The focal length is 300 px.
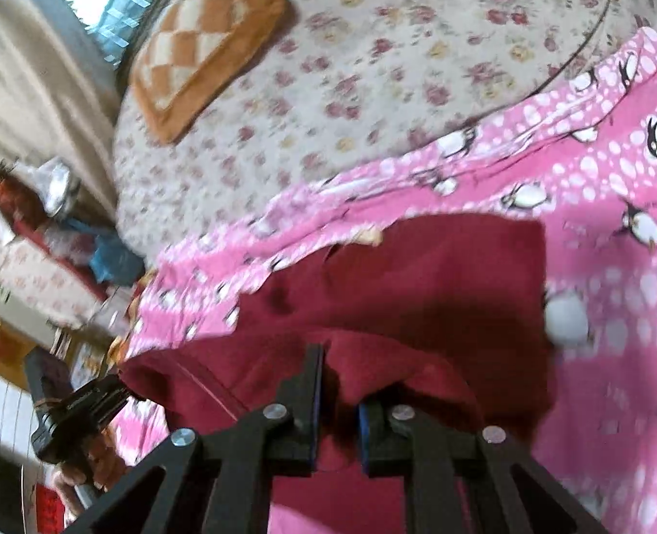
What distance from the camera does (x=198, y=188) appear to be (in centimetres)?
58.0

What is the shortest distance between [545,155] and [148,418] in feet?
2.701

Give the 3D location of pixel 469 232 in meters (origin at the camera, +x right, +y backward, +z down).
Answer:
(0.112, -0.218, -0.028)

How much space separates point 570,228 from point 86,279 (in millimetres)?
1416

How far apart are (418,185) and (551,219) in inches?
6.47

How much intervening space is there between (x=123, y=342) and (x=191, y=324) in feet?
0.905

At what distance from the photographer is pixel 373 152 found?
0.343 m

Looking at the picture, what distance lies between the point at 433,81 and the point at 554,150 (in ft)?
0.506

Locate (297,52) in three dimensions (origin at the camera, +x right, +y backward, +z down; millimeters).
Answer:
(-45, -341, -307)

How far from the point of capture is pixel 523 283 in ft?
0.568

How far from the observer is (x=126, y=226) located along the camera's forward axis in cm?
82.7

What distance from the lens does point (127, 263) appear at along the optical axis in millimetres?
1019

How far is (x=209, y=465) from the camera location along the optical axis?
2.43 inches

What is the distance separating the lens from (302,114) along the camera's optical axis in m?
0.390

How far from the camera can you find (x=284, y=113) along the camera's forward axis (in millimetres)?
404

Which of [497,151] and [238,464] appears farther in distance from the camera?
[497,151]

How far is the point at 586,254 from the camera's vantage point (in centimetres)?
15.8

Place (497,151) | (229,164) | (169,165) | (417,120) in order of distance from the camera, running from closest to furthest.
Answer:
(497,151), (417,120), (229,164), (169,165)

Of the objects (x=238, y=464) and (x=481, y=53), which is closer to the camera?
(x=238, y=464)

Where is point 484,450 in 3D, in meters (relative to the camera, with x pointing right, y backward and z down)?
(0.040, -0.057, 0.047)

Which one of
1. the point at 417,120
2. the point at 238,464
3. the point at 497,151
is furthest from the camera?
the point at 417,120

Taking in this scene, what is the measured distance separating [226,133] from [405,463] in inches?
20.62

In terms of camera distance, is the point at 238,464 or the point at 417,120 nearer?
the point at 238,464
